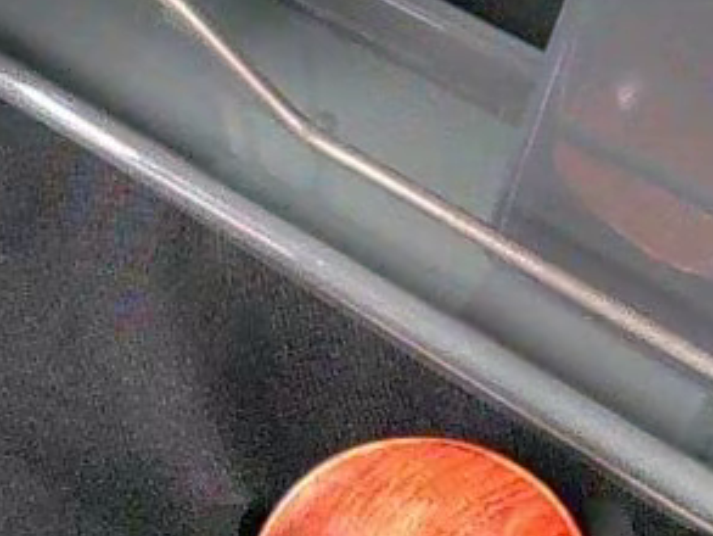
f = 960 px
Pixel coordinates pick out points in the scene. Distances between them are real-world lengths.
Calculate the distance from the point at (604, 147) to the point at (393, 88).
Approx. 10.6 cm.
Estimate how far the point at (154, 322) lies from the point at (215, 140) in the physical scene.
Approx. 4.0 cm.
Distance of the point at (602, 432) relative to the point at (663, 120)?
Approx. 9.2 cm.
How far back from the lens is the point at (663, 120)?
Approx. 9.7 cm.
the point at (154, 322) or the point at (604, 147) nearer to camera
The point at (604, 147).
